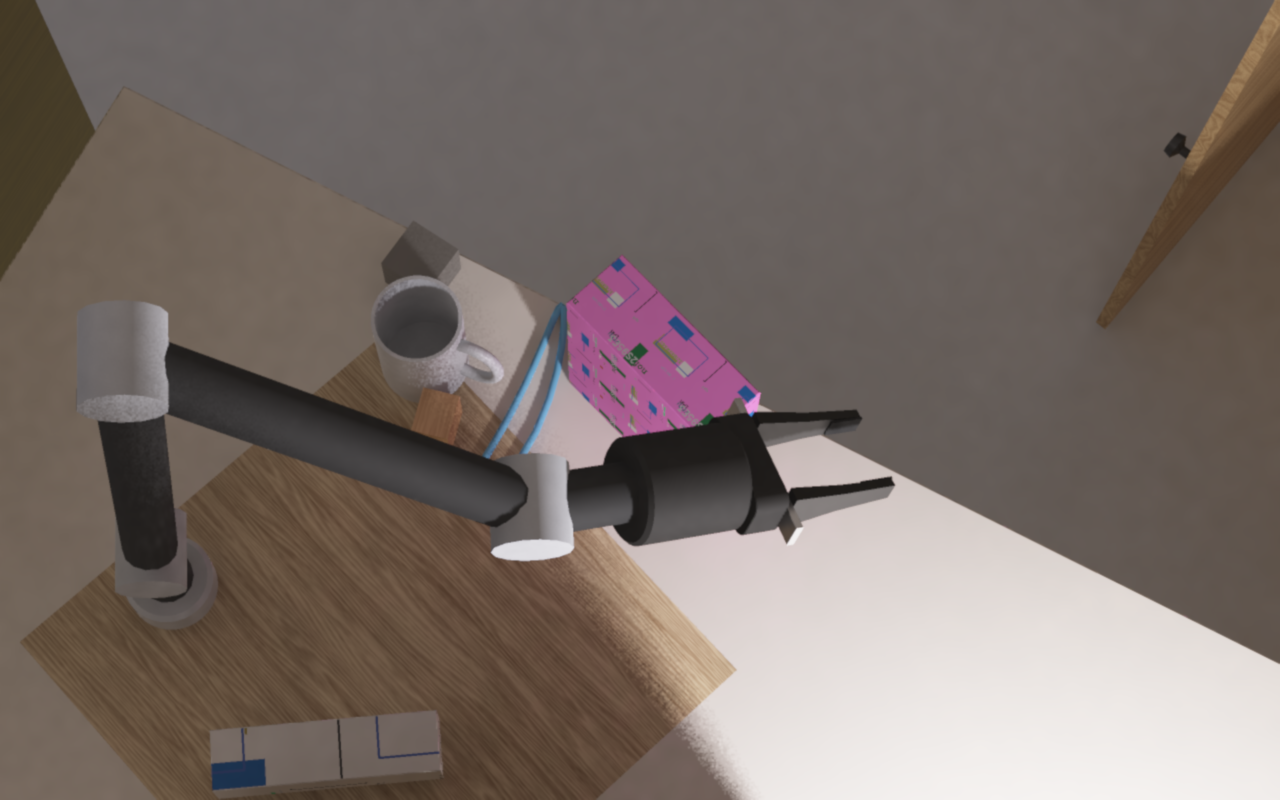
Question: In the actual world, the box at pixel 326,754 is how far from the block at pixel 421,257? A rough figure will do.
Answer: 41 centimeters

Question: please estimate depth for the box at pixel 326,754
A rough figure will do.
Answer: 200 centimeters

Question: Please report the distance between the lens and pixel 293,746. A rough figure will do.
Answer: 200 centimeters

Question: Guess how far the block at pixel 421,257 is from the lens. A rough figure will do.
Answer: 212 centimeters

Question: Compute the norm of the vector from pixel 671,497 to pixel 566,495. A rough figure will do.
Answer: 7 centimeters

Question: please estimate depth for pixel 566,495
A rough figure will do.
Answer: 170 centimeters

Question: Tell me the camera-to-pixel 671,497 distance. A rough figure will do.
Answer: 172 centimeters

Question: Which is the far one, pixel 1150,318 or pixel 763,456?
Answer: pixel 1150,318

